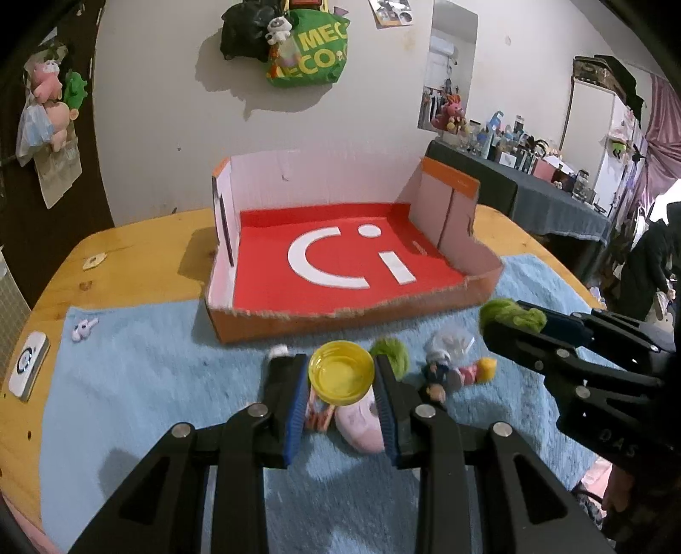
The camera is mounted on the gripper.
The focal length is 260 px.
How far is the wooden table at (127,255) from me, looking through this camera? Relative to the camera, the wooden table at (127,255) sits at a depth of 29.6 cm.
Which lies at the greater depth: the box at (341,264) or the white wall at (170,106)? Of the box at (341,264) and the white wall at (170,106), the one farther from the camera is the white wall.
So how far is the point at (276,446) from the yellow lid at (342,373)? The Euclidean distance from the point at (276,446) to the yellow lid at (342,373) measures 5.1 cm.
